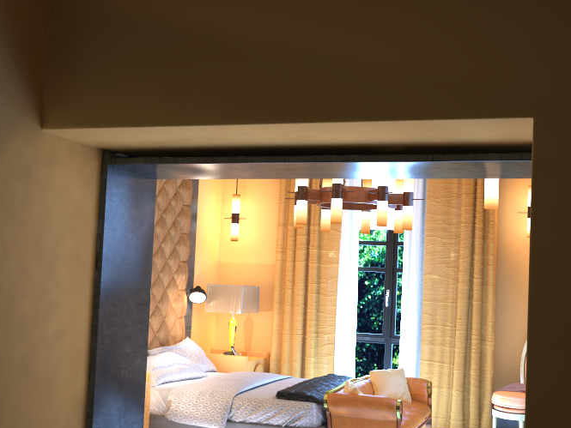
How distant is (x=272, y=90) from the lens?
366cm

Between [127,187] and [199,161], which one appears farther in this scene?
[127,187]

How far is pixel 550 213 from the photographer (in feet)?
10.4

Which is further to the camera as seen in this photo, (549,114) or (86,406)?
(86,406)

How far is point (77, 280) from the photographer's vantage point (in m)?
4.37

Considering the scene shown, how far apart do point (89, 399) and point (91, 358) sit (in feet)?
0.78

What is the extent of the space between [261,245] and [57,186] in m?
4.70

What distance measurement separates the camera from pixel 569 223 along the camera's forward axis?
3.13 metres

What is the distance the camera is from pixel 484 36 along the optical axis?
334cm

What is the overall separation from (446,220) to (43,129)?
4.88 metres

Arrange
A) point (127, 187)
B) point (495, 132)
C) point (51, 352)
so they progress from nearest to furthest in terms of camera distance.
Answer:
1. point (495, 132)
2. point (51, 352)
3. point (127, 187)

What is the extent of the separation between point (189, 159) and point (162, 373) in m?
2.87

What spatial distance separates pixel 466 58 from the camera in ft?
11.0

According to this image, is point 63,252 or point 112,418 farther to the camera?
point 112,418

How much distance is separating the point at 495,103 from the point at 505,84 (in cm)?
9

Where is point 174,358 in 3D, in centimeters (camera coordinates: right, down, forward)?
(-104, 136, 716)

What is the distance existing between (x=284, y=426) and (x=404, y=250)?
2855 millimetres

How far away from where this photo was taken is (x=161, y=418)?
6.24m

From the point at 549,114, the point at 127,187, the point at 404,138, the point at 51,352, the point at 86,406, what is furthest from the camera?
the point at 127,187

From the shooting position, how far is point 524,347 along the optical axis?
757cm

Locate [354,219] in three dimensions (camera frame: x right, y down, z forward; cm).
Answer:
(75, 6, 832)

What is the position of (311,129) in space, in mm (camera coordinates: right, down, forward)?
(127, -408, 3726)

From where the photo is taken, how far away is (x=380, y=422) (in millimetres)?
5793
